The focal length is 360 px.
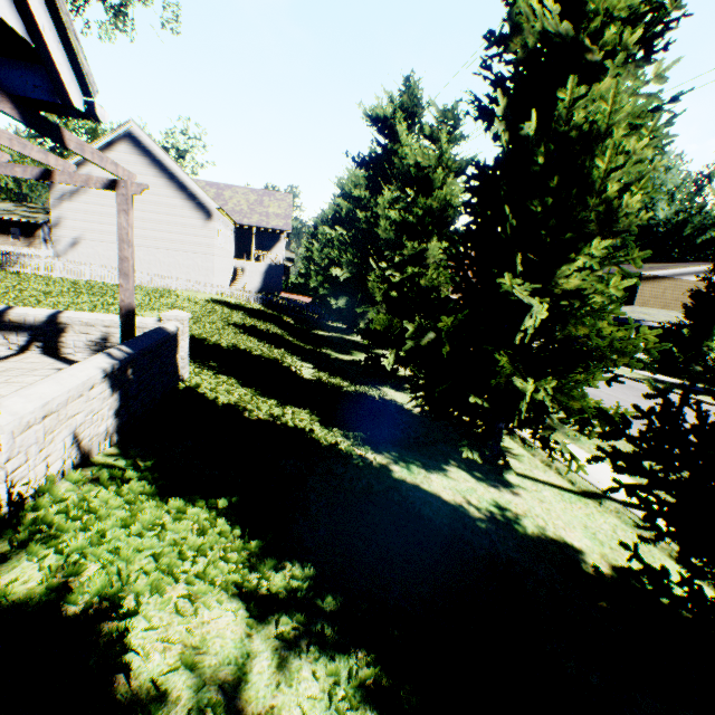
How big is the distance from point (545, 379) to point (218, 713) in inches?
220

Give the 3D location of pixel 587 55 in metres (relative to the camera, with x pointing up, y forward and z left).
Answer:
(4.51, 5.33, -3.42)

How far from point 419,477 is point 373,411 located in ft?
11.4

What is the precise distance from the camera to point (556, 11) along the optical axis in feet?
16.3

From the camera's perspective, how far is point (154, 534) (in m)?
2.77

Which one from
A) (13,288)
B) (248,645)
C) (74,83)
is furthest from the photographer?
(13,288)

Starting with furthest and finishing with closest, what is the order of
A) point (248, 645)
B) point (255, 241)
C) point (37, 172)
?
point (255, 241) > point (37, 172) > point (248, 645)

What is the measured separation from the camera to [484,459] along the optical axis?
7781 mm

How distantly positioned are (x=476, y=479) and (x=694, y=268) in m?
40.4

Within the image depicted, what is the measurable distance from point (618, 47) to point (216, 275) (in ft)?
86.2

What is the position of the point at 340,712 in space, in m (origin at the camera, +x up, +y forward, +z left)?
(-2.15, 2.17, 0.11)

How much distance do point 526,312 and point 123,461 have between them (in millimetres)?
6289

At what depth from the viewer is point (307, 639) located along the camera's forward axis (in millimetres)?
2553

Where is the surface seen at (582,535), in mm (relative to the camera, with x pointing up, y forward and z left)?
(-2845, 5707, -3594)

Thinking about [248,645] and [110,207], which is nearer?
[248,645]

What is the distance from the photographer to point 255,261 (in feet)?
126

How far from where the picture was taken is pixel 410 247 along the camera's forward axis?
11.2 m

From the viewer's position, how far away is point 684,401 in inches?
156

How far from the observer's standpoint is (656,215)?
51.2 meters

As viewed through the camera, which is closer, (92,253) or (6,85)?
(6,85)

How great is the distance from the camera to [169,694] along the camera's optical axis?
6.18 feet

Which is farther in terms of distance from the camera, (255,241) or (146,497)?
(255,241)

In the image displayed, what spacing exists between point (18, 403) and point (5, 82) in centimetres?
266
